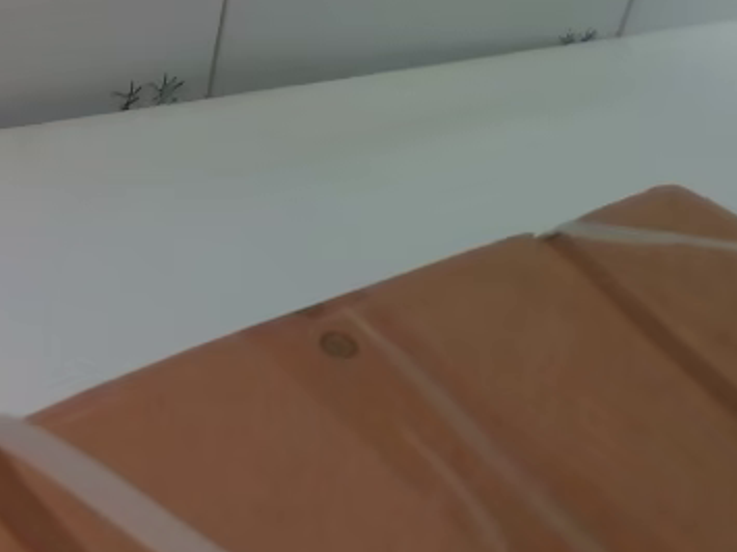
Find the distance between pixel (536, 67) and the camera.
75.6cm.
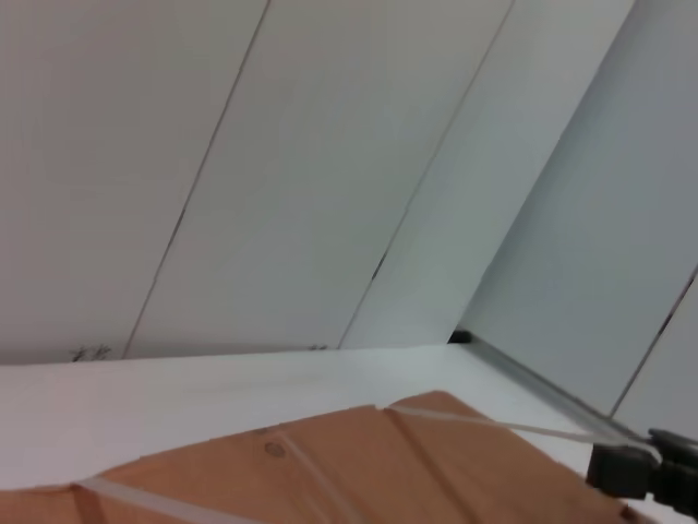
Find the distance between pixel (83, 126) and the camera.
51.3cm.
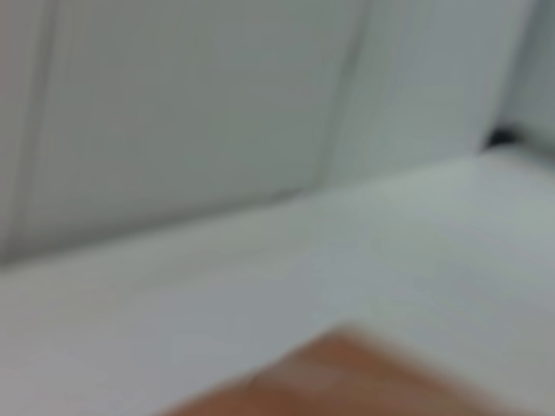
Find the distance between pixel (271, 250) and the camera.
80.4cm.
